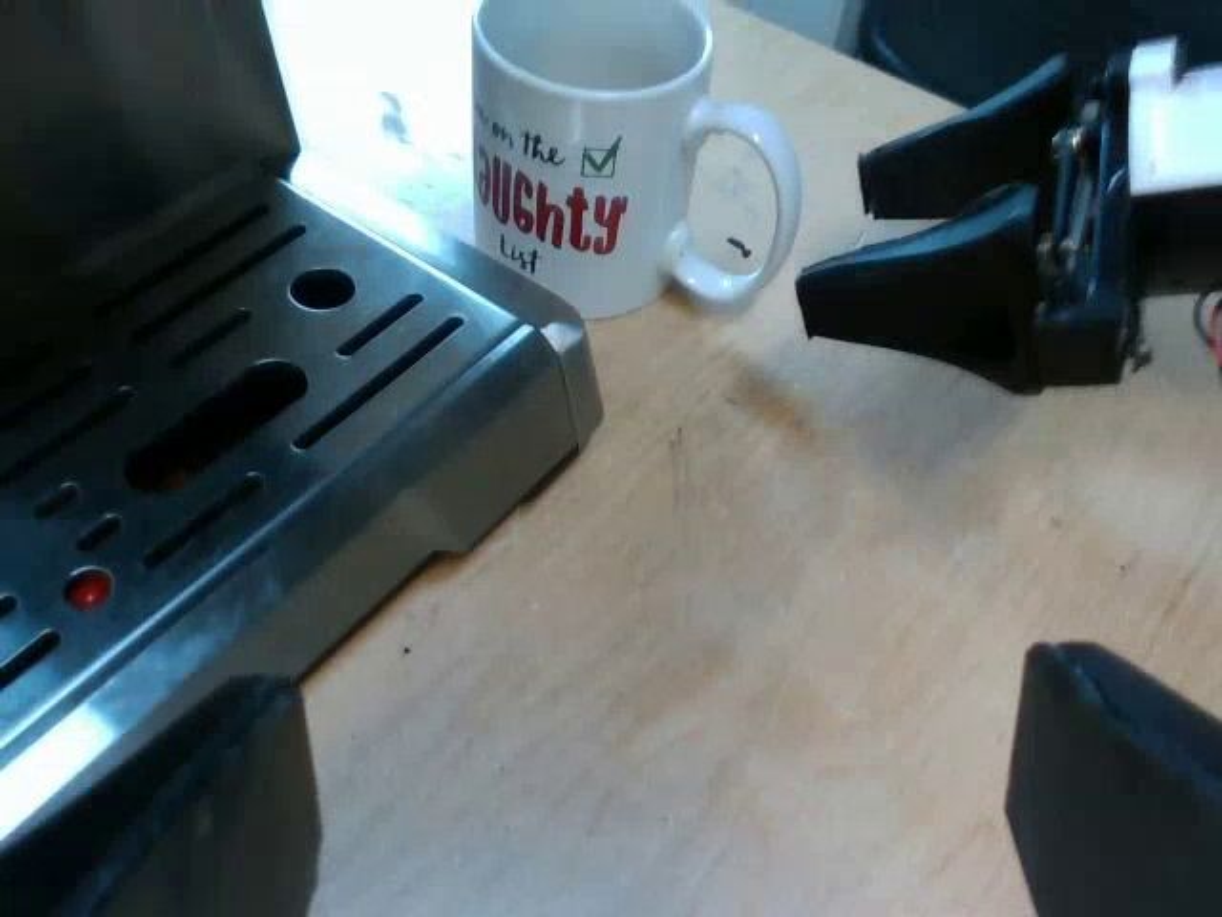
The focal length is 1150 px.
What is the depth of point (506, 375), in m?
0.332
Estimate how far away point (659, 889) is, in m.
0.299
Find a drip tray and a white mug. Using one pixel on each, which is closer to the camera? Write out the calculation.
Drip tray: pixel (291, 411), depth ≈ 31.3 cm
White mug: pixel (596, 113), depth ≈ 36.2 cm
Comparison: 31.3 < 36.2
Closer to the camera: drip tray
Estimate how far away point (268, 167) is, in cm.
37.8
